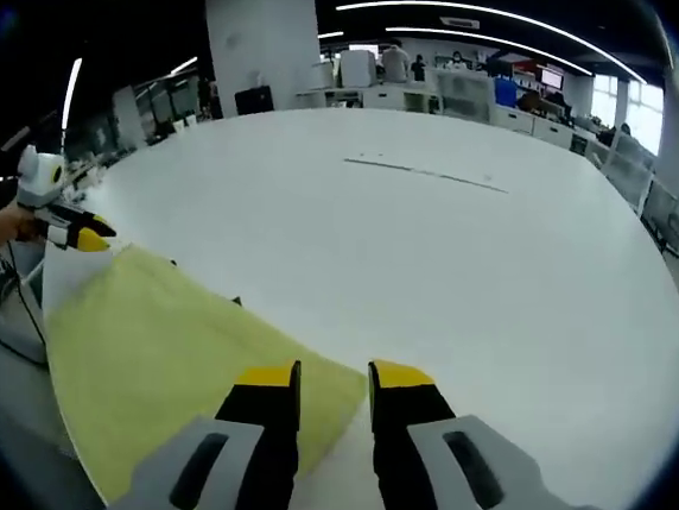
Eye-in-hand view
| nearest to cam (the point at 283,249|the point at 240,121) | point at 283,249 |
| the point at 392,237 depth from viewpoint (centimetres) | 26 |
| the point at 356,417 camera depth (centimetres) | 13 |
